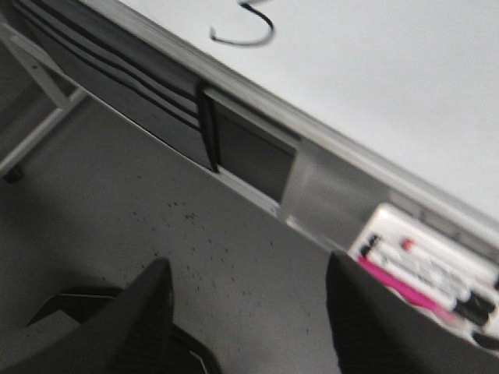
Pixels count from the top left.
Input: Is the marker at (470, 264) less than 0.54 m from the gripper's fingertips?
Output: yep
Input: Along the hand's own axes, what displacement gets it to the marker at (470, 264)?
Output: 0.232 m right, 0.156 m down and 0.246 m forward
